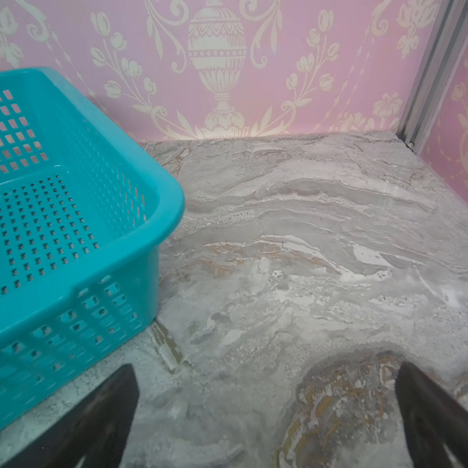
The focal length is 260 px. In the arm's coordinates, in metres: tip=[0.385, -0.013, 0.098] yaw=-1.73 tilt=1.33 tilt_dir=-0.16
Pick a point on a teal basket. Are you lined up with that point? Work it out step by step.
Teal basket: pixel (34, 210)
Where the gripper would land if lowered vertically: (264, 442)
Error right in the image ≈ -0.262 m
Error up in the image ≈ 0.199 m
Image right, in the arm's axes = (cos(yaw), sin(yaw)) = (cos(-1.73), sin(-1.73)) = (-0.159, -0.987)
Image up, in the arm's axes = (-sin(yaw), cos(yaw)) = (0.987, -0.159)
Move = error right × image right + error up × image up = -0.262 × (-0.159, -0.987) + 0.199 × (0.987, -0.159) = (0.238, 0.227) m
Target = tip + move = (0.385, -0.013) + (0.238, 0.227) = (0.623, 0.214) m
Distance to move = √(0.238² + 0.227²) = 0.329 m
Lined up (within 0.02 m)? 0.329 ≥ 0.02, so no
